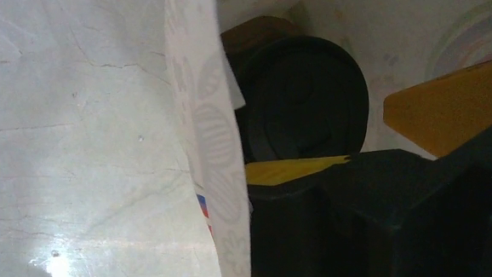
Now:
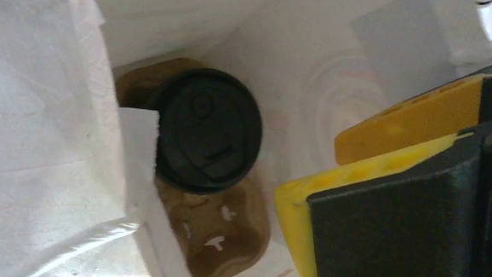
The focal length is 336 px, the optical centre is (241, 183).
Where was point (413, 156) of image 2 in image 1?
moved
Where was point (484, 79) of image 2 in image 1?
moved
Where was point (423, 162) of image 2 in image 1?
on the gripper
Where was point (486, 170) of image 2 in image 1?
on the gripper
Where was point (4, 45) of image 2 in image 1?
out of view
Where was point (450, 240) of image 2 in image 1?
on the gripper
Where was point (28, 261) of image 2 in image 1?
[1, 238]
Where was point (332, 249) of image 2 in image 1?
on the gripper
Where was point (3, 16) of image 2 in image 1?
out of view
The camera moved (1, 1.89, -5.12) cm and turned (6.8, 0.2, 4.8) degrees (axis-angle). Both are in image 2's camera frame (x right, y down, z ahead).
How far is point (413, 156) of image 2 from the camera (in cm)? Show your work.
Same point in image 1: it moved, so can't triangulate
Estimated depth ≈ 7.5 cm
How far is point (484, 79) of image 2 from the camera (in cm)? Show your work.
Same point in image 1: it moved, so can't triangulate
Estimated depth ≈ 11.6 cm
